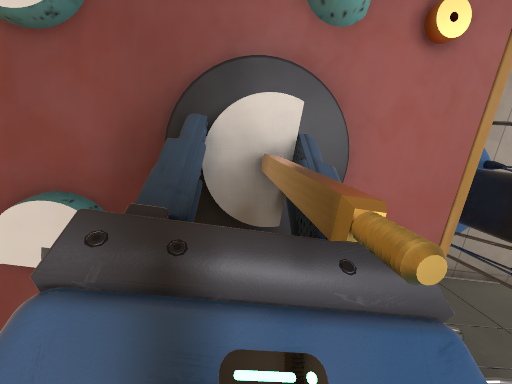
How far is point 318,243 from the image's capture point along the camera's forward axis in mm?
71

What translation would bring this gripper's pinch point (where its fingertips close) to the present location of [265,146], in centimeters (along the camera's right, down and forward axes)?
(0.9, 0.2, -0.8)

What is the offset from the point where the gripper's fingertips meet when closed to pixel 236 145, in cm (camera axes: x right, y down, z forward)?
(-0.7, 0.1, -0.9)

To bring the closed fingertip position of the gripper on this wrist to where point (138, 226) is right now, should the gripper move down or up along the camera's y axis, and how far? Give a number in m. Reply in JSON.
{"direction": "down", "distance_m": 0.035}

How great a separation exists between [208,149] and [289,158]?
0.04m

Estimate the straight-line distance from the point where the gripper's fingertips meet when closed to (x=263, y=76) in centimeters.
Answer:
5.6

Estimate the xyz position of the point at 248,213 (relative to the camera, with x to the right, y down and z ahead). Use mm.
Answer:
(-4, 13, 151)

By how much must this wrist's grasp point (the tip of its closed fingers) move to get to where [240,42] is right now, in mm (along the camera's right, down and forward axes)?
(-7, -82, 38)

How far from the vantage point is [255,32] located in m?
0.19

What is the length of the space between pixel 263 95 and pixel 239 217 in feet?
0.23

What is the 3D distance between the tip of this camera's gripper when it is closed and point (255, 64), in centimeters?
6.2

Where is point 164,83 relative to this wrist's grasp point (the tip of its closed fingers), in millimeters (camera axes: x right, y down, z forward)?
(-63, -53, 38)

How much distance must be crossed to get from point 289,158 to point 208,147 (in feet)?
0.15

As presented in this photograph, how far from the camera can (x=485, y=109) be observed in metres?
0.22

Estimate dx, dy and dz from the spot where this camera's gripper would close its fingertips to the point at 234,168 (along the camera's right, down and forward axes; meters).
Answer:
(-0.008, 0.014, -0.007)

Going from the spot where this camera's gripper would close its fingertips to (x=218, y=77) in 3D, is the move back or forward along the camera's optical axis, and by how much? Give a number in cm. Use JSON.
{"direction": "forward", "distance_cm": 2.0}

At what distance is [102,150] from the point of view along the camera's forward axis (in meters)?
0.19

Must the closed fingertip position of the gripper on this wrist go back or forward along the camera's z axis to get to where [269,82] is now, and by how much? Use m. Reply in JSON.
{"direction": "forward", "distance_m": 0.024}

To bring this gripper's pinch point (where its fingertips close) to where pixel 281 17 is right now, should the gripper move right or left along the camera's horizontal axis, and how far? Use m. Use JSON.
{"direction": "right", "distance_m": 0.022}

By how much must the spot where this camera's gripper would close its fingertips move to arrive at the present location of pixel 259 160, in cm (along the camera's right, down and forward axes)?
(0.6, 0.9, -0.6)
